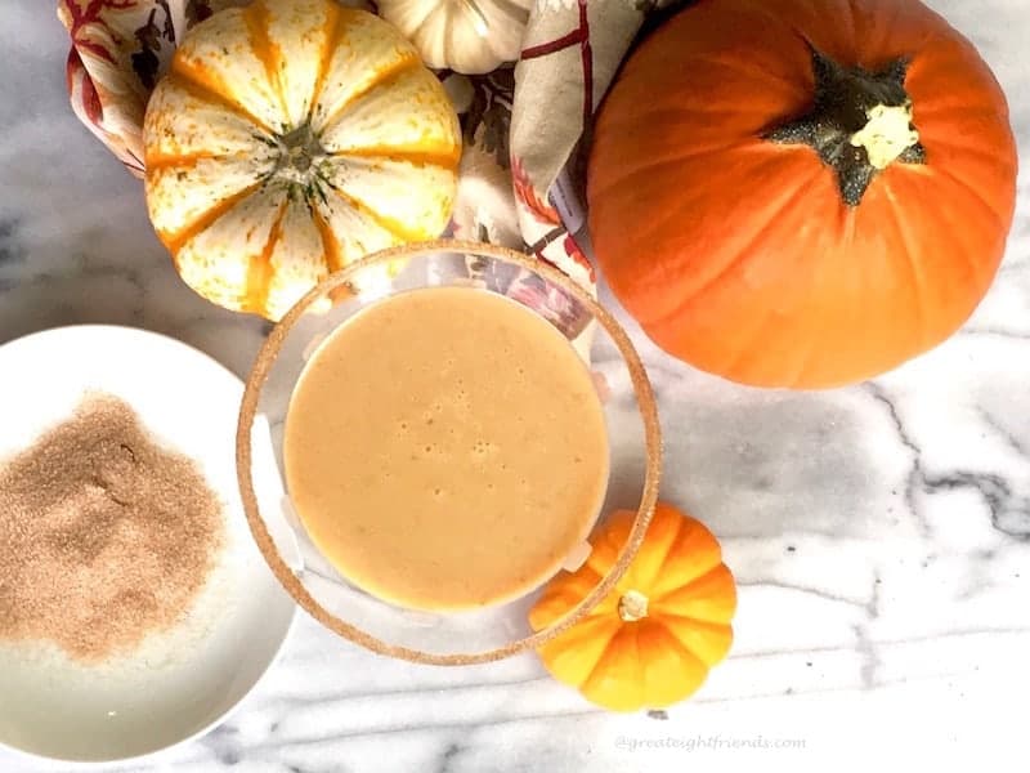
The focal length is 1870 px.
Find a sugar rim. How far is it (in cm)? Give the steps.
Pixel: (263, 379)
Opposite edges: (240, 468), (661, 433)
Size in the image = √((661 − 240)² + (468 − 433)²) = 422 px
Actual size ≈ 13.3 cm
Depth = focal length × actual size ÷ size in the image = 1870 × 13.3 ÷ 422 = 58.9 cm
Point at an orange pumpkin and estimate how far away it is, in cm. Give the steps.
Pixel: (643, 616)
Opposite edges: (578, 688), (715, 539)
Size in the image = √((715 − 578)² + (688 − 539)²) = 202 px
Actual size ≈ 6.9 cm
Depth = focal length × actual size ÷ size in the image = 1870 × 6.9 ÷ 202 = 63.9 cm
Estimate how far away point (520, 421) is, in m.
0.58
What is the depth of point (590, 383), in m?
0.59
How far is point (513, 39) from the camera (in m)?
0.63
